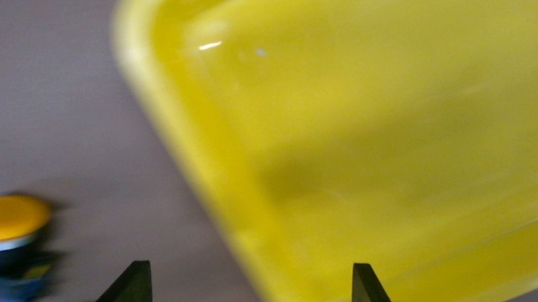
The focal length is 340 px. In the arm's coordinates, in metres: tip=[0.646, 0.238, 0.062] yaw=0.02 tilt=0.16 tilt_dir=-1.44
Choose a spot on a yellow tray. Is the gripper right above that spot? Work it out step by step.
Yellow tray: at (349, 90)
Spot straight below the gripper: (258, 213)
Gap right in the image: about 0.057 m
Gap up in the image: about 0.077 m
Image right, in the arm's axes = (cos(yaw), sin(yaw)) = (cos(0.02), sin(0.02)) = (1.000, 0.020)
Image up, in the arm's axes = (-sin(yaw), cos(yaw)) = (-0.020, 1.000)
Move = gap right * image right + gap up * image up = 0.057 * (1.000, 0.020) + 0.077 * (-0.020, 1.000) = (0.055, 0.078) m
Target = tip + move = (0.646, 0.238) + (0.055, 0.078) = (0.701, 0.316) m
Distance to move = sqrt(0.055^2 + 0.078^2) = 0.095 m
Lined up (within 0.02 m)? 0.095 >= 0.02, so no
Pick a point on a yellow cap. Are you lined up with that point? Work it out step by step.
Yellow cap: at (19, 215)
Spot straight below the gripper: (258, 213)
Gap right in the image: about -0.147 m
Gap up in the image: about 0.005 m
Image right, in the arm's axes = (cos(yaw), sin(yaw)) = (cos(0.02), sin(0.02)) = (1.000, 0.020)
Image up, in the arm's axes = (-sin(yaw), cos(yaw)) = (-0.020, 1.000)
Move = gap right * image right + gap up * image up = -0.147 * (1.000, 0.020) + 0.005 * (-0.020, 1.000) = (-0.147, 0.002) m
Target = tip + move = (0.646, 0.238) + (-0.147, 0.002) = (0.499, 0.240) m
Distance to move = sqrt((-0.147)^2 + 0.002^2) = 0.147 m
Lined up (within 0.02 m)? 0.147 >= 0.02, so no
